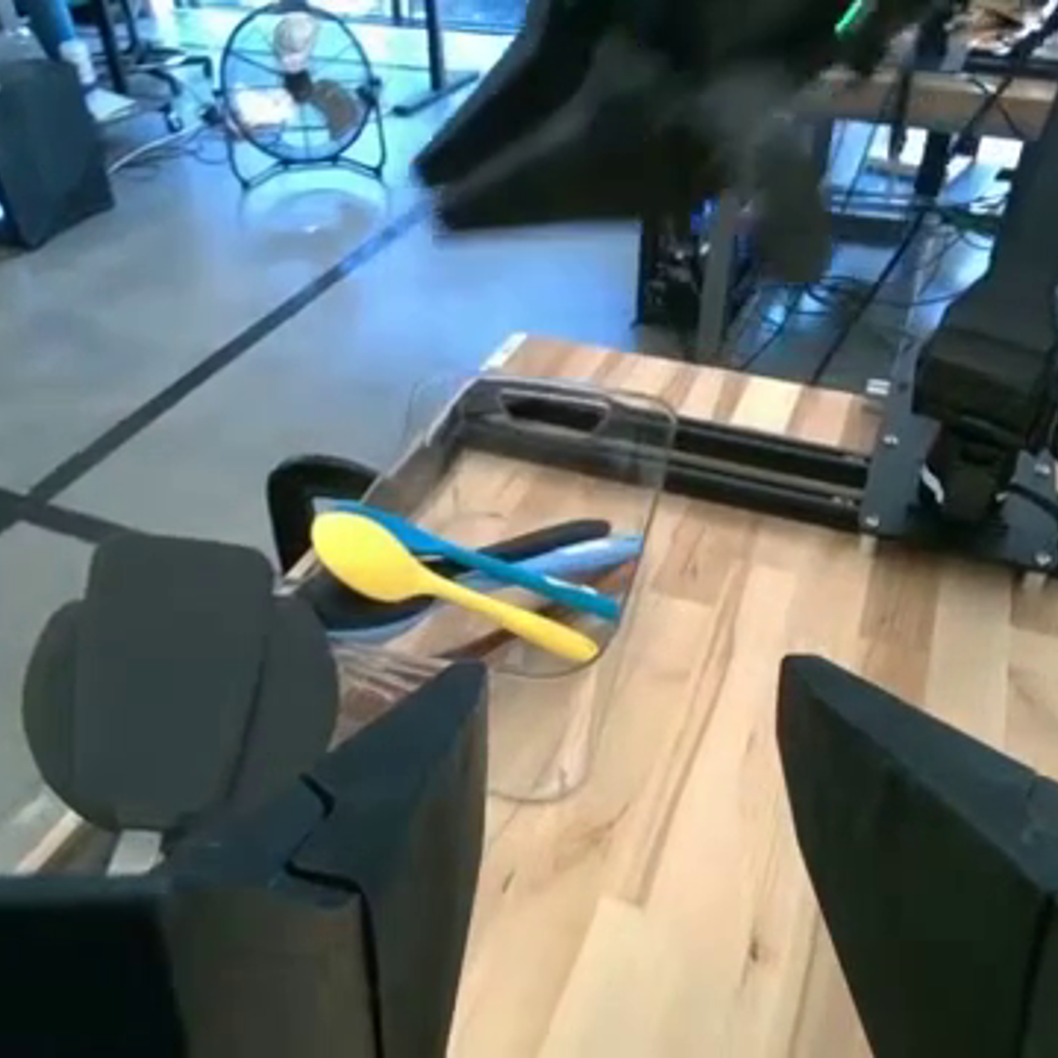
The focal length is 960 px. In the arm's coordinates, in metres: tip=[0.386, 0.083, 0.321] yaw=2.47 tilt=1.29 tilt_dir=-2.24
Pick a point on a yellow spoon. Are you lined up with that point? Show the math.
Yellow spoon: pixel (448, 580)
Where the gripper would land if lowered vertically: below the image
Offset right in the image ≈ -0.068 m
Offset up in the image ≈ 0.309 m
Image right, in the arm's axes = (cos(yaw), sin(yaw)) = (cos(2.47), sin(2.47)) = (-0.783, 0.622)
Image up, in the arm's axes = (-sin(yaw), cos(yaw)) = (-0.622, -0.783)
Move = offset right × image right + offset up × image up = -0.068 × (-0.783, 0.622) + 0.309 × (-0.622, -0.783) = (-0.139, -0.284) m
New position = tip + move = (0.386, 0.083) + (-0.139, -0.284) = (0.247, -0.201) m
Distance to move = √((-0.139)² + (-0.284)²) = 0.316 m
Lined up (within 0.02 m)? 0.316 ≥ 0.02, so no
